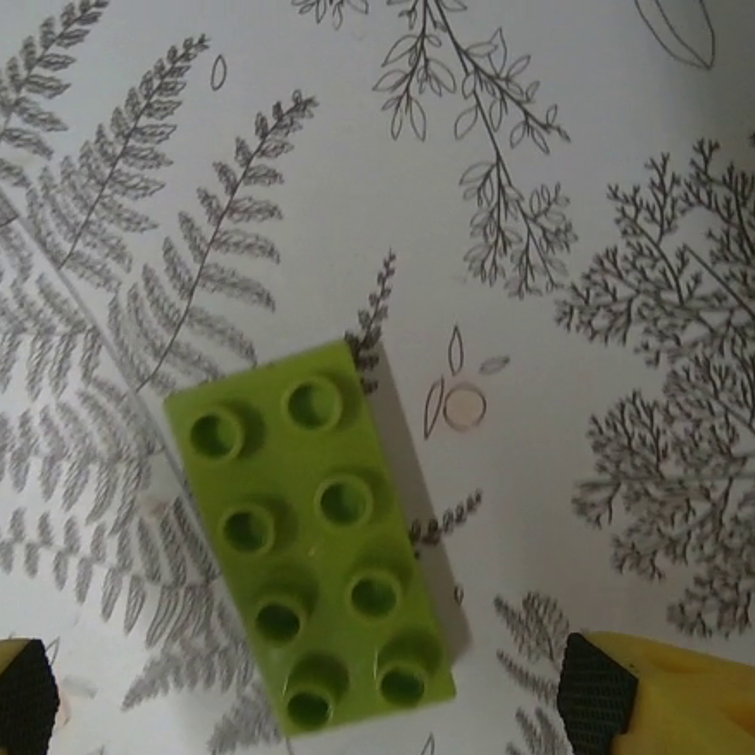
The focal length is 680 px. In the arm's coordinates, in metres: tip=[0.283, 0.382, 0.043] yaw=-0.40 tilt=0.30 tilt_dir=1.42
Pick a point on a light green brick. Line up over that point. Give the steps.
Light green brick: at (312, 536)
Spot straight below the gripper: (315, 612)
Gap right in the picture ≈ 0.000 m
Gap up in the picture ≈ 0.014 m
Picture right, in the arm's axes = (cos(yaw), sin(yaw)) = (cos(-0.40), sin(-0.40)) = (0.921, -0.389)
Picture up, in the arm's axes = (-sin(yaw), cos(yaw)) = (0.389, 0.921)
Move = gap right × picture right + gap up × picture up = 0.000 × (0.921, -0.389) + 0.014 × (0.389, 0.921) = (0.005, 0.013) m
New position = tip + move = (0.283, 0.382) + (0.005, 0.013) = (0.288, 0.395) m
Length of the move = √(0.005² + 0.013²) = 0.014 m
Lined up before the move (within 0.02 m)? 0.014 < 0.02, so yes
